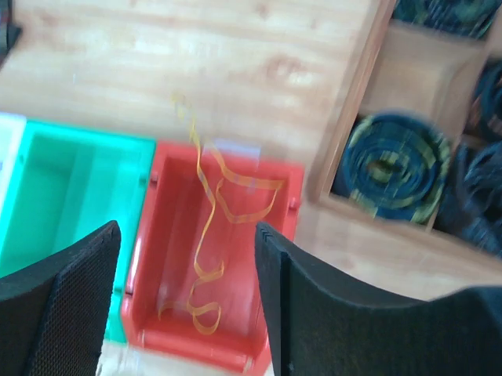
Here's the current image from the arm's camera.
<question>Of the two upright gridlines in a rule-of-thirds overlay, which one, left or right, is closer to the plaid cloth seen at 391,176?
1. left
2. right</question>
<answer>2</answer>
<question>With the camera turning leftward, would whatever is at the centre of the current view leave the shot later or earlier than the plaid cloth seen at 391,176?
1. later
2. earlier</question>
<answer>1</answer>
